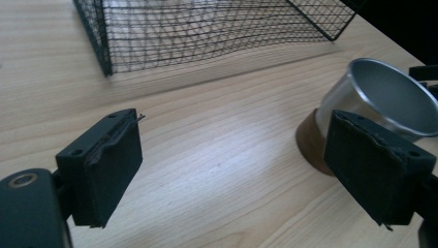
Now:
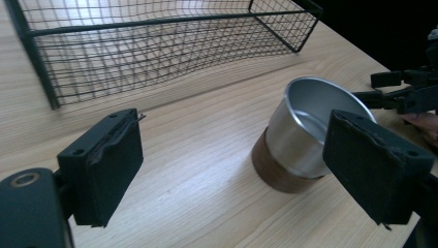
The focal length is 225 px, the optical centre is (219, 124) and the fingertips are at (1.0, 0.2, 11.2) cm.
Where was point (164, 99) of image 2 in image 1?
[208, 76]
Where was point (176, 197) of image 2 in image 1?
[226, 171]
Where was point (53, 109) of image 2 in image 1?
[105, 76]
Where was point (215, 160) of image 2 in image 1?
[261, 139]
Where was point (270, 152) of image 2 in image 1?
[320, 133]
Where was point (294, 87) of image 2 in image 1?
[356, 67]
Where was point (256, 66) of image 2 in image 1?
[294, 51]
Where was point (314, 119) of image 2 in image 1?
[370, 102]
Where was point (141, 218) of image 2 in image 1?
[194, 188]
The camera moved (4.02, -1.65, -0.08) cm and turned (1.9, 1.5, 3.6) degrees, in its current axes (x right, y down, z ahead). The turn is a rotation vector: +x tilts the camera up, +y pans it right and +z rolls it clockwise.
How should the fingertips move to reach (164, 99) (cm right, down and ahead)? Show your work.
In image 1: (208, 76)
Lens distortion: small
Corrected for the turn = (208, 76) rotated by (-1.9, -1.5, -3.6) degrees = (199, 85)
Parallax in x = 199 − 164 = 35 px
Pixels from centre = 199 − 219 = -20 px
Depth = (focal length × move right − pixels from centre × move ahead) ÷ parallax = (225 × 4.02 − (-20) × (-0.08)) ÷ 35 = (904.5 − 1.6) ÷ 35 = 902.9 ÷ 35 = 25.8 cm
Right of the camera = (x − centre x) × depth ÷ focal length = (164 − 219) × 25.8 ÷ 225 = -6.3 cm
Down from the camera = (y − centre y) × depth ÷ focal length = (99 − 124) × 25.8 ÷ 225 = -2.9 cm
Offset = (right, down, depth) − fingertips = (-6.3, -2.9, 25.8) − (1.0, 0.2, 11.2) = (-7.3, -3.1, 14.6) cm
If I closed now, would that point be between the fingertips? no
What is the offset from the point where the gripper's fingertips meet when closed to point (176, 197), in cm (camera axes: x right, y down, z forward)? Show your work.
In image 1: (226, 171)
Lens distortion: small
Corrected for the turn = (226, 171) rotated by (-1.9, -1.5, -3.6) degrees = (223, 178)
Parallax in x = 223 − 176 = 47 px
Pixels from centre = 223 − 219 = 4 px
Depth = (focal length × move right − pixels from centre × move ahead) ÷ parallax = (225 × 4.02 − 4 × (-0.08)) ÷ 47 = (904.5 − (-0.32)) ÷ 47 = 904.82 ÷ 47 = 19.3 cm
Right of the camera = (x − centre x) × depth ÷ focal length = (176 − 219) × 19.3 ÷ 225 = -3.7 cm
Down from the camera = (y − centre y) × depth ÷ focal length = (197 − 124) × 19.3 ÷ 225 = 6.3 cm
Offset = (right, down, depth) − fingertips = (-3.7, 6.3, 19.3) − (1.0, 0.2, 11.2) = (-4.7, 6.1, 8.1) cm
If I closed now, would that point be between the fingertips? no
